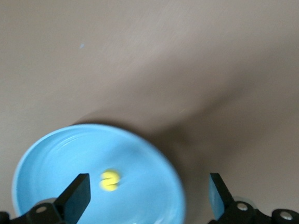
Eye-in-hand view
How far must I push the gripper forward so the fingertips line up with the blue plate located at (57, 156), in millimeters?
75 mm
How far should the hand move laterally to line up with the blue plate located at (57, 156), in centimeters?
left 11.6 cm
